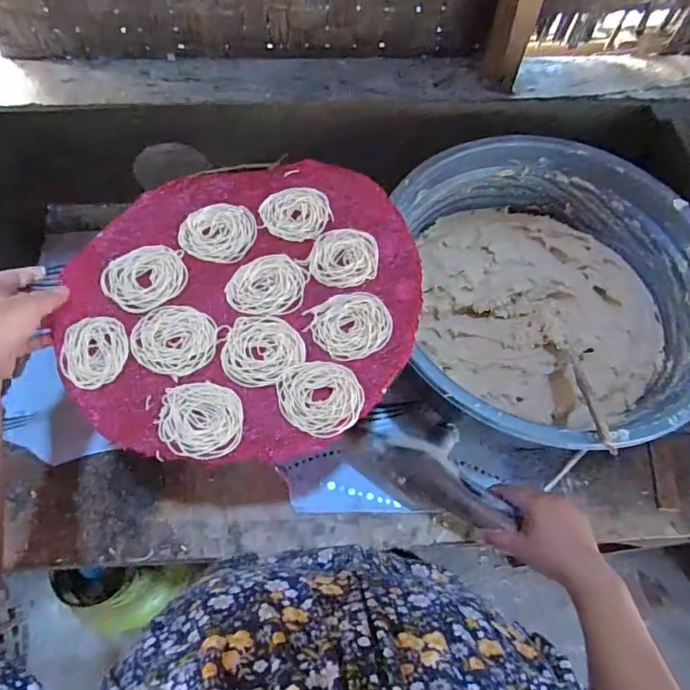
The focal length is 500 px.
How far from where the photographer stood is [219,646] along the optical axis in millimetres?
274

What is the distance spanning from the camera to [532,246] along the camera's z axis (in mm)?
724

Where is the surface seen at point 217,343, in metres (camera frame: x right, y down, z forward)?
(-0.123, -0.001, 0.488)

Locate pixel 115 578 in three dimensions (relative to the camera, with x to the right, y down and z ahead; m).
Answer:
(-0.471, 0.479, 1.033)

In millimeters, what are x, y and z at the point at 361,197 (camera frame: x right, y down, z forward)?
(19, -165, 564)

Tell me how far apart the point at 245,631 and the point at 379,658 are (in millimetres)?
78

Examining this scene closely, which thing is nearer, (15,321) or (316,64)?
(15,321)

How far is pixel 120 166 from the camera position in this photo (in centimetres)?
78.8

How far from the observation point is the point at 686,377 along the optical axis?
22.24 inches

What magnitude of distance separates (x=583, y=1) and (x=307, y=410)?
79.0 cm

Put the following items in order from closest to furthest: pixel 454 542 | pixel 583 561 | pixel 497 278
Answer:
pixel 583 561, pixel 454 542, pixel 497 278

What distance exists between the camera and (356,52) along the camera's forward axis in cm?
85.2

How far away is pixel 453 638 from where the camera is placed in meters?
0.307

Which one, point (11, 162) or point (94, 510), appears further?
point (11, 162)

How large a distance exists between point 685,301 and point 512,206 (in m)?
0.260

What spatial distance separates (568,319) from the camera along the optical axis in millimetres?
633

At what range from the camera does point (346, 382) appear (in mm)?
467

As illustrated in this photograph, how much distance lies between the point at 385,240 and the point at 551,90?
0.513 m

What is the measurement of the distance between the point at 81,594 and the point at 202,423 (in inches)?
32.88

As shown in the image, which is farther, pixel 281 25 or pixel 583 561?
pixel 281 25

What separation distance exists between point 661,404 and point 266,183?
497mm

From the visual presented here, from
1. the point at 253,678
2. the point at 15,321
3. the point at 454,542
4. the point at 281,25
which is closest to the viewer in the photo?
the point at 253,678

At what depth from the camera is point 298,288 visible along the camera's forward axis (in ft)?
1.705
